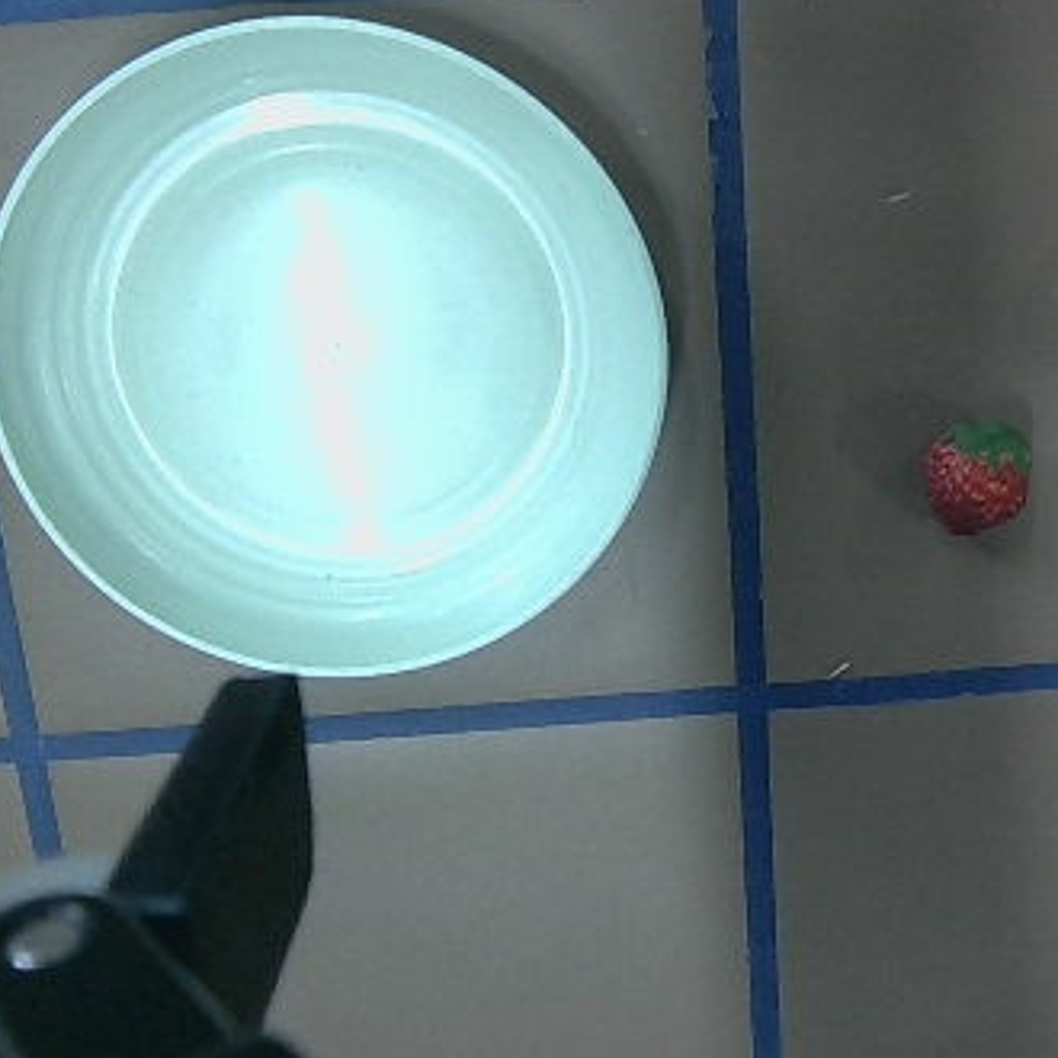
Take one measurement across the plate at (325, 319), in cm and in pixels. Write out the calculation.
Real size: about 19.5 cm
Edges: (322, 20), (322, 674)
Size in pixels = 674 - 20 = 654 px
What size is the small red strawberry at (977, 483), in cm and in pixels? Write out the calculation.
Real size: about 3.3 cm
Edges: (977, 424), (977, 533)
Size in pixels = 533 - 424 = 109 px
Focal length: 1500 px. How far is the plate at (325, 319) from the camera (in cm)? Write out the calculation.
Distance = focal length * real size / size in pixels = 1500 * 19.5 / 654 = 44.7 cm
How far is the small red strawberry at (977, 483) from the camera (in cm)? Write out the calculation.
Distance = focal length * real size / size in pixels = 1500 * 3.3 / 109 = 45.4 cm
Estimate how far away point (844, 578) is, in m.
0.48
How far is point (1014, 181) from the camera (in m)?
0.45
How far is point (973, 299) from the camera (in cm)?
45.9
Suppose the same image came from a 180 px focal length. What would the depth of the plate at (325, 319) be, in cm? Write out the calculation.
Distance = focal length * real size / size in pixels = 180 * 19.5 / 654 = 5.4 cm
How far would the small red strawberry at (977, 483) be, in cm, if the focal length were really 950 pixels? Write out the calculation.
Distance = focal length * real size / size in pixels = 950 * 3.3 / 109 = 28.8 cm
